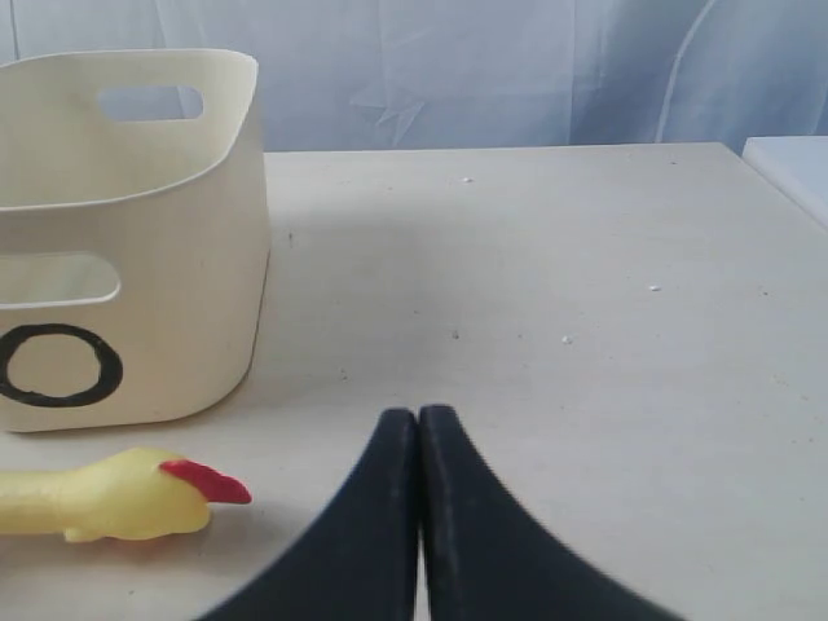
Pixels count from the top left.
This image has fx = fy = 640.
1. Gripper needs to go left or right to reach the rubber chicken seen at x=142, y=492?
It's left for the rubber chicken seen at x=142, y=492.
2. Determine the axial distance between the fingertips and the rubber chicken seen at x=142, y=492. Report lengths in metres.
Roughly 0.128 metres ahead of the tips.
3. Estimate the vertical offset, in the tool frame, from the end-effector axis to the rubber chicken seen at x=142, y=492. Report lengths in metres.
The gripper should go 0.107 metres down.
